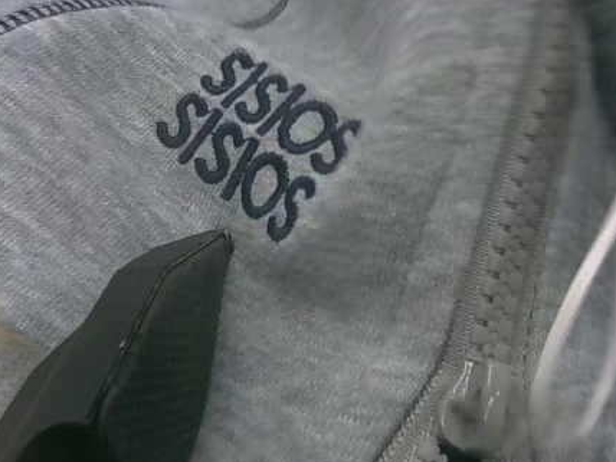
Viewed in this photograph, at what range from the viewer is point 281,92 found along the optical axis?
0.105m

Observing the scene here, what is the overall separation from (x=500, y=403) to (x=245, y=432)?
0.039m

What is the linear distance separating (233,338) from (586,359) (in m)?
0.055

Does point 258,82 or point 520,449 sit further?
point 258,82

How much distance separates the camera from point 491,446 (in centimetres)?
7.4

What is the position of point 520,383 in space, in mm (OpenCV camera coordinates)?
(29, 21, 75)

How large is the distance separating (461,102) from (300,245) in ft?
0.115

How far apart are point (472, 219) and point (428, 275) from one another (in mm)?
11

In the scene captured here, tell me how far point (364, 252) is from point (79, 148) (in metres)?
0.056

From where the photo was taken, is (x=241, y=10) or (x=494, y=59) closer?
(x=494, y=59)

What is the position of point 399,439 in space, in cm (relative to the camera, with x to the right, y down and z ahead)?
(1.3, 2.9, 7.9)

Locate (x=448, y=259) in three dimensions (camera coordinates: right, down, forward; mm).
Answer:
(21, 4, 82)

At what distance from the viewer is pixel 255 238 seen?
10.0 centimetres

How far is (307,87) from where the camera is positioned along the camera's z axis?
104 mm

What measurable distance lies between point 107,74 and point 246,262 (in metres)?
0.046

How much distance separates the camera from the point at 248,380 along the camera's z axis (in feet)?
0.305

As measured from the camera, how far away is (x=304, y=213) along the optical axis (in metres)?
0.096

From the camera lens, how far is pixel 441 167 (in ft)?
0.273

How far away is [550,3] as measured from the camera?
3.14 inches

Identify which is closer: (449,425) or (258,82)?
(449,425)

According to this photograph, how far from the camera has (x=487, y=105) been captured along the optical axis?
8.1 centimetres
